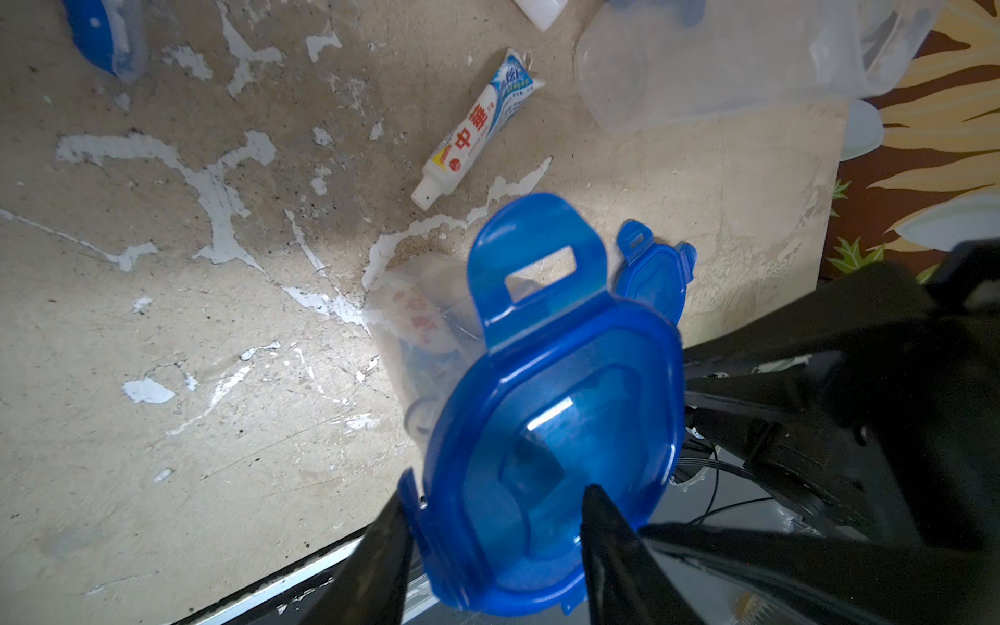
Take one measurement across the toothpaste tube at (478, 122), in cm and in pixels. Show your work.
Real size ≈ 9.2 cm
Edges: (413, 199), (525, 68)
Apparent size = √((525 − 413)² + (199 − 68)²) = 172 px
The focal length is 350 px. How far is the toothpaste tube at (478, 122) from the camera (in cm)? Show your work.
Depth = focal length × real size / apparent size = 350 × 9.2 / 172 = 18.7 cm
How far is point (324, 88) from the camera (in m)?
0.167
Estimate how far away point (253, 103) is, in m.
0.156
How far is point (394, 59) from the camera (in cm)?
17.7
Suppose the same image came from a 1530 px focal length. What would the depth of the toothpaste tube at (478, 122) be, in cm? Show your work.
Depth = focal length × real size / apparent size = 1530 × 9.2 / 172 = 81.8 cm
